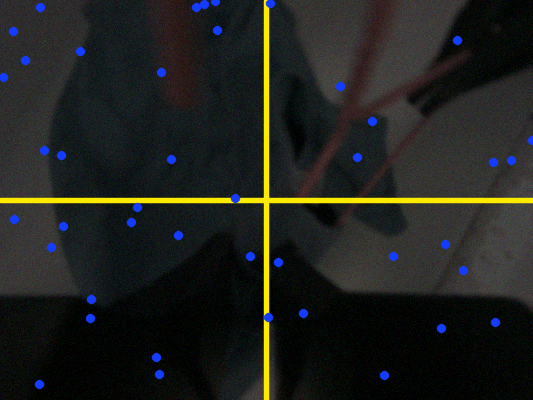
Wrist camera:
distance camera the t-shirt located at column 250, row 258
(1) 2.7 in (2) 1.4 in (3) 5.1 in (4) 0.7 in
(3) 5.1 in
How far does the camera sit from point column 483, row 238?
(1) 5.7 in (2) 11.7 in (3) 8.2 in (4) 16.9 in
(4) 16.9 in
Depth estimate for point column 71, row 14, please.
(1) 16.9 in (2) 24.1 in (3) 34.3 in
(1) 16.9 in
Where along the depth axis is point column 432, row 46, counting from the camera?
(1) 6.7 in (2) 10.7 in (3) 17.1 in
(3) 17.1 in
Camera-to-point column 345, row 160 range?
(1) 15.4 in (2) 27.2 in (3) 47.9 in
(1) 15.4 in
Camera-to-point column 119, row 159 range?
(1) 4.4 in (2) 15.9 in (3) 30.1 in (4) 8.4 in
(2) 15.9 in
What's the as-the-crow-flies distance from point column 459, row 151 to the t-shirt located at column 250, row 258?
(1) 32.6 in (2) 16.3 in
(2) 16.3 in
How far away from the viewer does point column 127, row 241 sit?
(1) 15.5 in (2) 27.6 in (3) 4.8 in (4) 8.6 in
(1) 15.5 in
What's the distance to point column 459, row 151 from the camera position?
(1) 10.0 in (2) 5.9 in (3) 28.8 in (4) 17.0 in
(4) 17.0 in
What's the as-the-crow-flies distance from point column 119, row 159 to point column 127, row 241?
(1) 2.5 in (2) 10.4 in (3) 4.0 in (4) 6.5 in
(3) 4.0 in
